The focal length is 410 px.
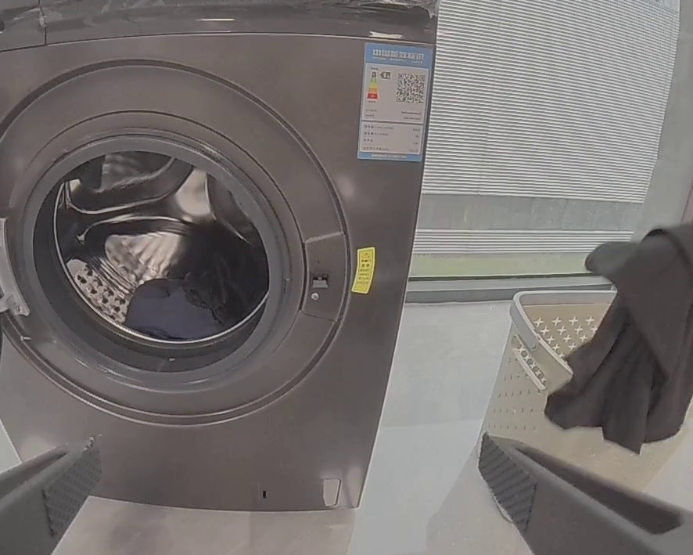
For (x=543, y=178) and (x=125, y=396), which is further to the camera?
(x=543, y=178)

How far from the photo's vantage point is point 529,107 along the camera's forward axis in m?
1.16

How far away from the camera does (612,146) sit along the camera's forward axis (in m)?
1.27

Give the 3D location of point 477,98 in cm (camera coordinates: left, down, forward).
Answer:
(-40.1, -52.1, 112.6)

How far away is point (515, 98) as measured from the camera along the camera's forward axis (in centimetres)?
114.1

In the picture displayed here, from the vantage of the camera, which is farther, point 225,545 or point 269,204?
point 225,545

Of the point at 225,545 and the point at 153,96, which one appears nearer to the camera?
the point at 153,96

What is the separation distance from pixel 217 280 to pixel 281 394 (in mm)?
214

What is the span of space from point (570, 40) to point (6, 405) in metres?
1.65

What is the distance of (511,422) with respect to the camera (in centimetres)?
67.6

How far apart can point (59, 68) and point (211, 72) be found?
153 millimetres

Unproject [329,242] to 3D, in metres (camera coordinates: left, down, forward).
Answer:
(0.018, -0.037, 0.428)

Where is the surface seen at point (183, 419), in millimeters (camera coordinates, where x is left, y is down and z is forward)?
(217, 198, 513)

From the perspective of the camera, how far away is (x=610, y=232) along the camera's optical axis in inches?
57.05

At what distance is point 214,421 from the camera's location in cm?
51.9

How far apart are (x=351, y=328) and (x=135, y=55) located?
369mm

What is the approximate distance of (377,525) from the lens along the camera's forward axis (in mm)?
654

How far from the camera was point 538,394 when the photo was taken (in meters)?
0.59

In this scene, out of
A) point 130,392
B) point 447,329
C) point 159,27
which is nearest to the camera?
point 159,27

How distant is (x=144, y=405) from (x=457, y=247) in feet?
3.66

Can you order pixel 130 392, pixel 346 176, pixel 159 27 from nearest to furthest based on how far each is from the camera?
pixel 159 27 → pixel 346 176 → pixel 130 392

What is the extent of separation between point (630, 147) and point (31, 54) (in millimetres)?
1694

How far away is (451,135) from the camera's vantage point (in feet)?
3.84
